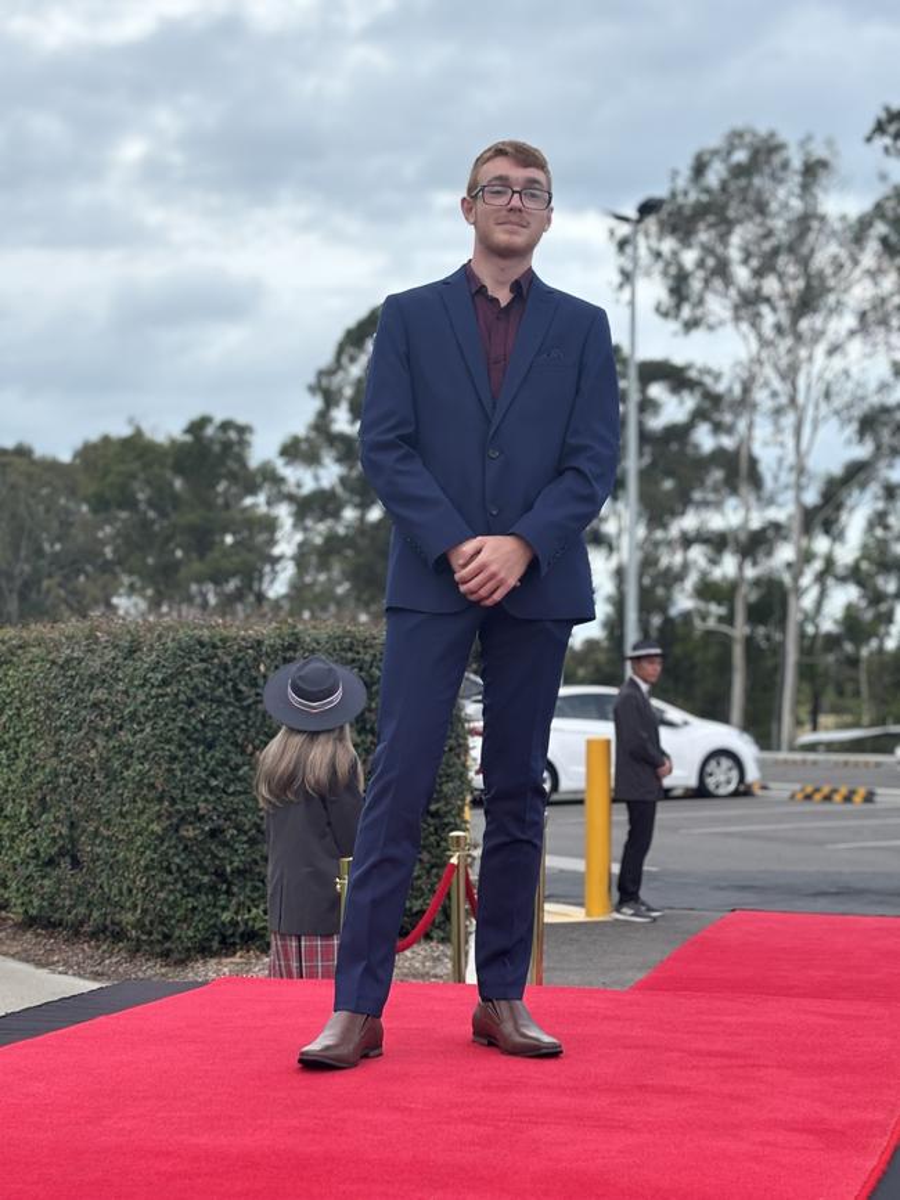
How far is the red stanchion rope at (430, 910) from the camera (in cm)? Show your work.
Edges: (456, 858), (397, 954)
Real span ≈ 40.1 cm
Span in the image = √((456 − 397)² + (954 − 858)²) = 113 px
Focal length ≈ 1790 px
Depth = focal length × real span ÷ span in the image = 1790 × 40.1 ÷ 113 = 635.2 cm
